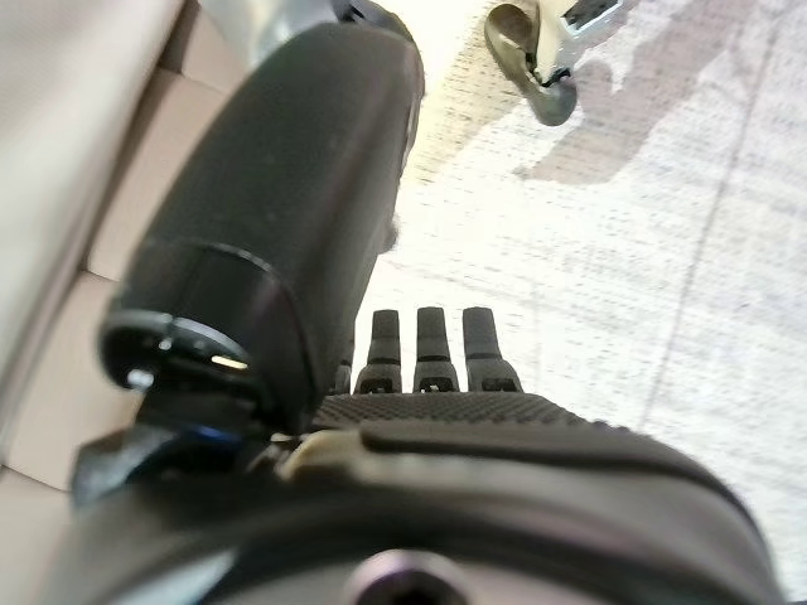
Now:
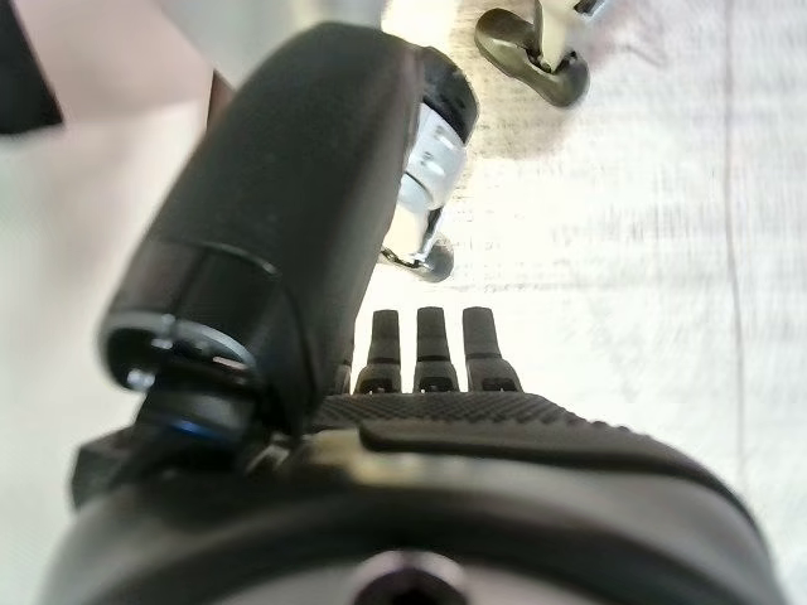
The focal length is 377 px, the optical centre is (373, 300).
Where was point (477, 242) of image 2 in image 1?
[422, 231]
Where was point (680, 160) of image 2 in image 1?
[629, 225]
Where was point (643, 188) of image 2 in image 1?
[586, 238]
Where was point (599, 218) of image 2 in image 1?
[536, 251]
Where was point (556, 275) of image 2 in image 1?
[478, 287]
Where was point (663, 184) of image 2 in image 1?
[605, 242]
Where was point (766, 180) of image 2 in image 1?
[696, 273]
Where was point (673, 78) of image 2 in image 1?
[659, 147]
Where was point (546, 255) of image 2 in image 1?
[477, 266]
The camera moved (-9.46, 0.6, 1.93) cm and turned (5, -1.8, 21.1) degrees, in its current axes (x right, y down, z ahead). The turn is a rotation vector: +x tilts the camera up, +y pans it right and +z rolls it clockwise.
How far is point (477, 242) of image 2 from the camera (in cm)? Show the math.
Same point in image 1: (422, 231)
Lens distortion: small
With the camera's turn undone = (422, 231) rotated by (-5, 1.8, -21.1) degrees = (411, 249)
Disparity in x = 411 − 477 = -66 px
Pixels from centre = 411 − 373 = 38 px
Depth = (focal length × move right − pixels from centre × move ahead) / disparity = (377 × (-9.46) − 38 × 1.93) / (-66) = (-3566.42 − 73.34) / (-66) = -3639.76 / (-66) = 55.1 cm
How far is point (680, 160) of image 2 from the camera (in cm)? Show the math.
Same point in image 1: (629, 225)
Lens distortion: small
With the camera's turn undone = (629, 225) rotated by (-5, 1.8, -21.1) degrees = (602, 168)
Disparity in x = 602 − 680 = -78 px
Pixels from centre = 602 − 373 = 229 px
Depth = (focal length × move right − pixels from centre × move ahead) / disparity = (377 × (-9.46) − 229 × 1.93) / (-78) = (-3566.42 − 441.97) / (-78) = -4008.39 / (-78) = 51.4 cm
